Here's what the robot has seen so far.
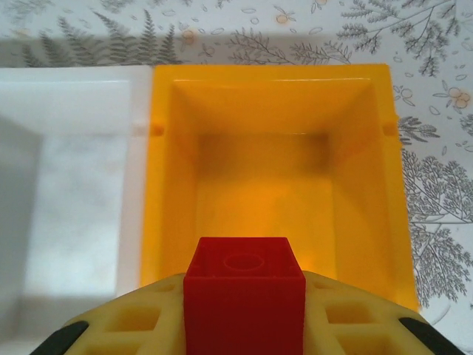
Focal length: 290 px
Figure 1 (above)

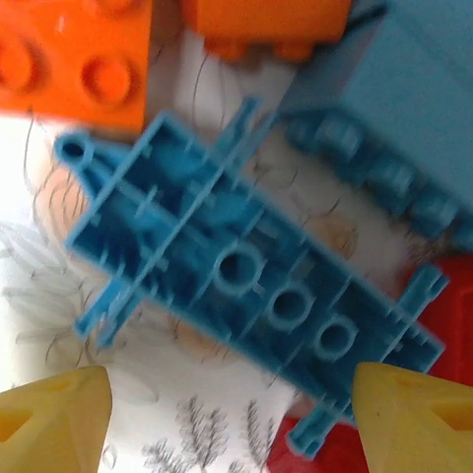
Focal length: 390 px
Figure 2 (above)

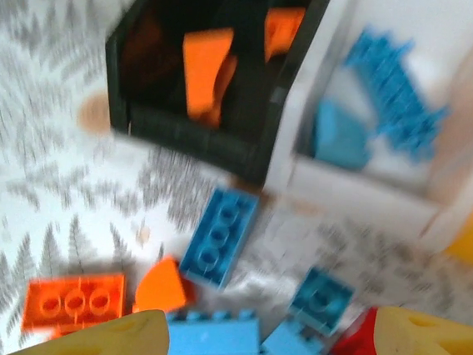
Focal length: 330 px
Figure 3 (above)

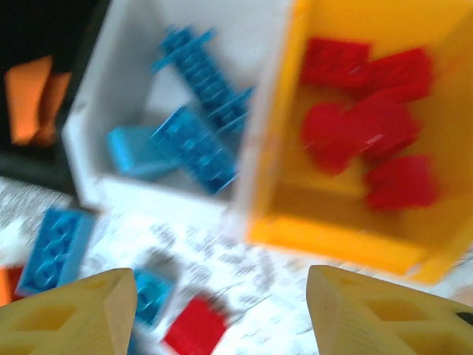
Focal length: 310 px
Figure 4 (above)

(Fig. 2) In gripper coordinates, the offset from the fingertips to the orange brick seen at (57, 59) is 1 inch to the left, 3 inches up and 0 inches forward.
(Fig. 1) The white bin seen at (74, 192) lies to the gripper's left.
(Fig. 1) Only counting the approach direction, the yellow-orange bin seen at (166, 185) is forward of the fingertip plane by 2 inches.
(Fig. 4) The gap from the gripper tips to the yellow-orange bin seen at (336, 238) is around 5 inches.
